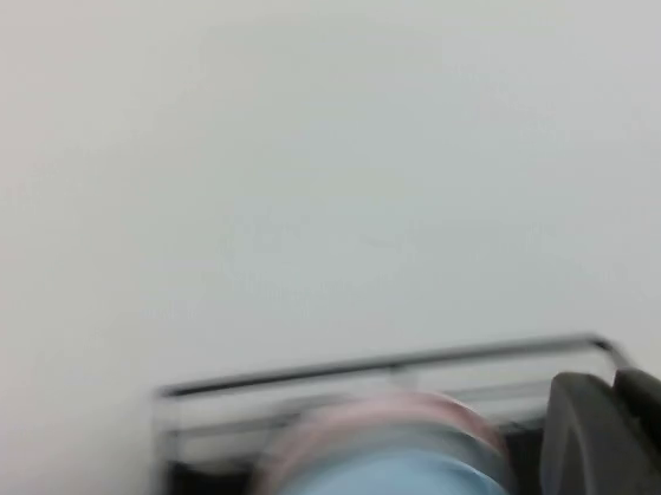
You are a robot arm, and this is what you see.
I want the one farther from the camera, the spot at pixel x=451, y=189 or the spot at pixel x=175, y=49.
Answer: the spot at pixel x=451, y=189
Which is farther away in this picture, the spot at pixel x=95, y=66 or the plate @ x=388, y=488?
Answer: the plate @ x=388, y=488
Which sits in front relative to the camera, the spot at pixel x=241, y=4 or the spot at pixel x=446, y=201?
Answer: the spot at pixel x=241, y=4
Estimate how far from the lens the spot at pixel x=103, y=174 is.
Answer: around 50.5cm
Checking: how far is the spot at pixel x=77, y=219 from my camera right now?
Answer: around 51.9cm
